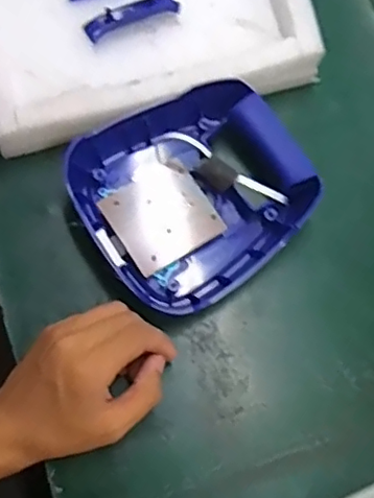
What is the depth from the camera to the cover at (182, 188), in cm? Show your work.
Opposite edges: (100, 252), (286, 128)
Actual size across the line of sight ≈ 18.4 cm
Apparent size = sqrt((286 - 100)^2 + (252 - 128)^2) = 224 px
Focal length ≈ 620 px
Distance from the camera = focal length * actual size / apparent size = 620 * 18.4 / 224 = 50.9 cm
